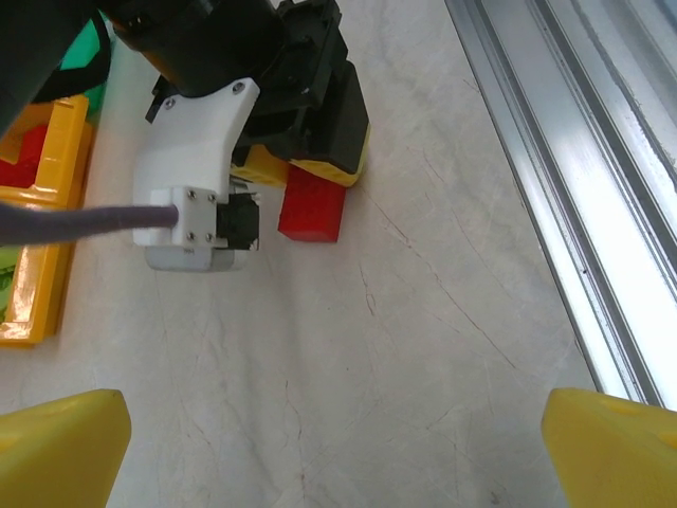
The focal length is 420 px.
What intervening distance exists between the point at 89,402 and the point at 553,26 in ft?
0.905

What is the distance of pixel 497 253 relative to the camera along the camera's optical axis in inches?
8.24

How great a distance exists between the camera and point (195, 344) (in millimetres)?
287

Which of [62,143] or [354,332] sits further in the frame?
[62,143]

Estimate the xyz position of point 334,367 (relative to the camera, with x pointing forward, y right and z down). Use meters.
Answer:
(0.234, 0.001, 0.063)

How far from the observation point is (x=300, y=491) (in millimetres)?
222

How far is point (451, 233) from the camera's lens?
0.734 feet

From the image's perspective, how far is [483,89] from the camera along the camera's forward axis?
239 millimetres

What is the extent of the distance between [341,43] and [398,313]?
0.445ft

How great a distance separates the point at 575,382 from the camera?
0.585ft

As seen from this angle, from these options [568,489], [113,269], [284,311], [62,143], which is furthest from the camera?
[62,143]

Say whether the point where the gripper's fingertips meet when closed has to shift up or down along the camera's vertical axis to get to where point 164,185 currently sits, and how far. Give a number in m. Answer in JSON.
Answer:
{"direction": "up", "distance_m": 0.063}

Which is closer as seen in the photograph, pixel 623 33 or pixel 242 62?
pixel 242 62

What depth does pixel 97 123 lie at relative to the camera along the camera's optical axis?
1.438 feet

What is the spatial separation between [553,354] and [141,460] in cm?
26.7

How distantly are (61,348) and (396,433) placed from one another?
1.005ft

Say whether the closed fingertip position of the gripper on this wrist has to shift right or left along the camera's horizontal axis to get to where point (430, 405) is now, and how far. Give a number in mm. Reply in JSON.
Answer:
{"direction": "right", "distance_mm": 47}

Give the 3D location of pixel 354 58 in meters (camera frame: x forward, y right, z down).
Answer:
(0.292, 0.016, -0.139)

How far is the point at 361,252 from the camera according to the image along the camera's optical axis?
0.246 m

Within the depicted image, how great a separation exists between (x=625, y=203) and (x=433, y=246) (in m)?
0.090

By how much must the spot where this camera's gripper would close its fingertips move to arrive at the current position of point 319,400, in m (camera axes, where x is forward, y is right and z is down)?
(0.139, -0.008, 0.046)

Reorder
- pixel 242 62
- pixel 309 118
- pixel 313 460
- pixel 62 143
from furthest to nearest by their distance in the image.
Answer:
pixel 62 143
pixel 313 460
pixel 309 118
pixel 242 62

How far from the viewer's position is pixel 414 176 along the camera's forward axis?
244 mm

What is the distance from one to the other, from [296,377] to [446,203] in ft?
0.431

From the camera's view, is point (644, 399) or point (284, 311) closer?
point (644, 399)

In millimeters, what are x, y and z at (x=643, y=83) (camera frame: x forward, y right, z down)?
(199, 151, -84)

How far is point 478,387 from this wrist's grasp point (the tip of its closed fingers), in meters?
0.127
